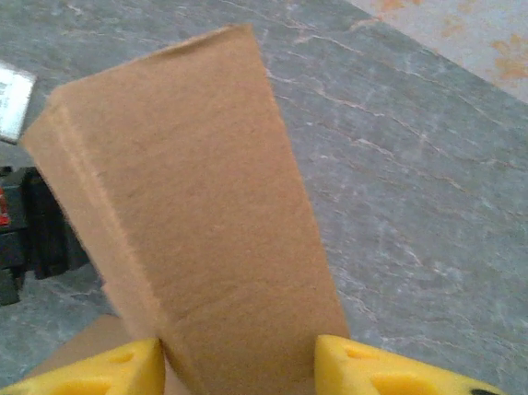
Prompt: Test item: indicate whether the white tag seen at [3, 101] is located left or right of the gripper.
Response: Left.

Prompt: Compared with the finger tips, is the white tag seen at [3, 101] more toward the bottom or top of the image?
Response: Top.

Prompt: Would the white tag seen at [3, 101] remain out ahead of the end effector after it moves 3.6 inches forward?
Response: Yes.

